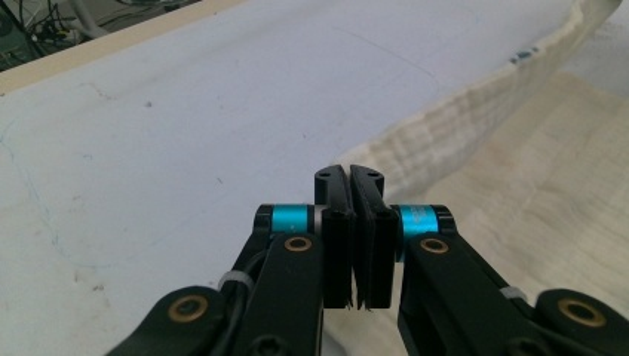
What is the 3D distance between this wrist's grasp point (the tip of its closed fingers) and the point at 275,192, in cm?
9.1

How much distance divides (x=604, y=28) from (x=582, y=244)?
27.3cm

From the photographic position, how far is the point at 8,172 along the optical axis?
8.21 inches

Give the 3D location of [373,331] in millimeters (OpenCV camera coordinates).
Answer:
(27, 71, 149)

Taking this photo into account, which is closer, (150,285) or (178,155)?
(150,285)

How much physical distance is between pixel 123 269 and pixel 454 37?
334mm

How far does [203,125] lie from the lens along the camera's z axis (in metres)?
0.235

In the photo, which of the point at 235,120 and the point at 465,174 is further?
the point at 235,120

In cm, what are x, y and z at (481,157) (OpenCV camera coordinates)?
(11.2, -1.3, 21.5)

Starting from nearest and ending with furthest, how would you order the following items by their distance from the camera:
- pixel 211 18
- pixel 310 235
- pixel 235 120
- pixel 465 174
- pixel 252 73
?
pixel 310 235, pixel 465 174, pixel 235 120, pixel 252 73, pixel 211 18

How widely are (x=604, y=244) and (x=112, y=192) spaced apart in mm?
288

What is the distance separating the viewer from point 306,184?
0.662ft

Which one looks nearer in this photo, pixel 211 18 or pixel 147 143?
pixel 147 143

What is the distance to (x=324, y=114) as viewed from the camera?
242 millimetres

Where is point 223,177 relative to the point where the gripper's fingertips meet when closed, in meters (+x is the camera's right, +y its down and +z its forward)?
(-0.068, -0.008, 0.092)

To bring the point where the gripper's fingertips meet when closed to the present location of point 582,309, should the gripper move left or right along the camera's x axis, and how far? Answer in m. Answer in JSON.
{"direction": "right", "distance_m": 0.037}

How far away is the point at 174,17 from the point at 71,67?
114 millimetres

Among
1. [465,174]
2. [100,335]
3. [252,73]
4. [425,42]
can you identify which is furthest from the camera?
[425,42]

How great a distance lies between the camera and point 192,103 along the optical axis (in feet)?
0.824

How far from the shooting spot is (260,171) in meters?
0.208

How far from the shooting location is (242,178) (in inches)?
8.06

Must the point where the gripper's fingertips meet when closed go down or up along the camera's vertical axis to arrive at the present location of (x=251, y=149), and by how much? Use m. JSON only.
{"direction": "up", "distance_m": 0.027}

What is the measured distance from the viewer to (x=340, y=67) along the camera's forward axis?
0.922 feet

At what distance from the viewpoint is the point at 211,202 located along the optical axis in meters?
0.194

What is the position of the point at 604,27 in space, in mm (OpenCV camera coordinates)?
(291, -151, 322)

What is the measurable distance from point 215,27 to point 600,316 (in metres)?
0.356

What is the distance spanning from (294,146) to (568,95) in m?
0.225
